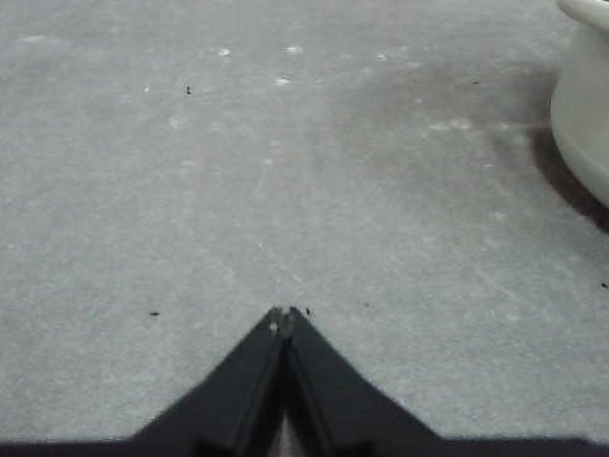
**How much distance separates the camera from point <56, 115>?
A) 9cm
B) 4cm
C) 43cm
D) 20cm**
C

**distance from camera to point <43, 209>?
A) 34cm
B) 60cm
C) 19cm
D) 106cm**
A

**Depth of point <216, 333> from the viewer?
A) 56cm
B) 27cm
C) 119cm**
B

**I want to know how far point <511, 368> is from the camera.
A) 26cm
B) 44cm
C) 15cm**
A

